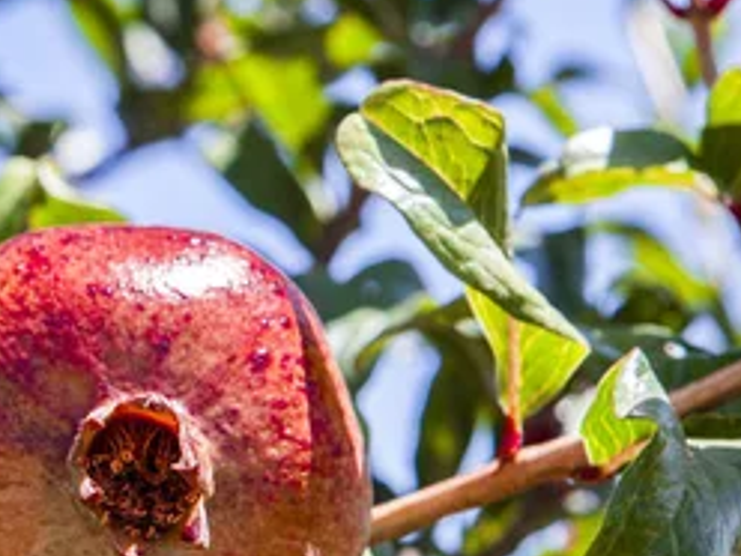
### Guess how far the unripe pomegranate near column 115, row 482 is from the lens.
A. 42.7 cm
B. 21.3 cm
A

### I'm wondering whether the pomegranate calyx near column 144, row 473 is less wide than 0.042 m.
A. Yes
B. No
A

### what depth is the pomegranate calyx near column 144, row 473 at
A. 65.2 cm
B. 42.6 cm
B

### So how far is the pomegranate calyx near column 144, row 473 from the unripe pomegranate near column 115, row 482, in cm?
0.5 cm

